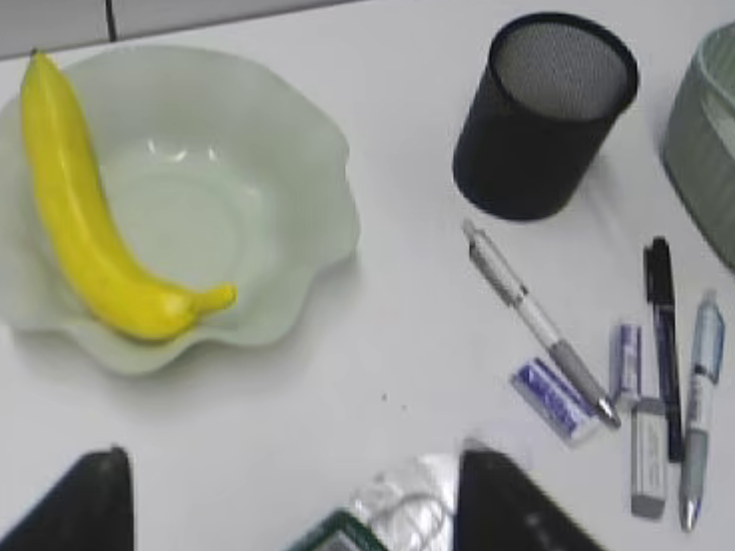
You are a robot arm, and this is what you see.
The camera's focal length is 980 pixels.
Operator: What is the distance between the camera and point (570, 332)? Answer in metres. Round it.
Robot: Approximately 0.57 metres.
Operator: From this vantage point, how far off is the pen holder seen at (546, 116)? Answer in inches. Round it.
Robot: Approximately 21 inches.
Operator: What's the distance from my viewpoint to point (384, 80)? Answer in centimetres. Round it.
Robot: Approximately 65 centimetres.
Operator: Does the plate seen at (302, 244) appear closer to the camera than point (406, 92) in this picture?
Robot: Yep.
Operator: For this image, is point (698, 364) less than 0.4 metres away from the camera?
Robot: Nope.
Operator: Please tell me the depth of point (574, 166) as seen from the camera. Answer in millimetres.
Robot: Approximately 565 millimetres.
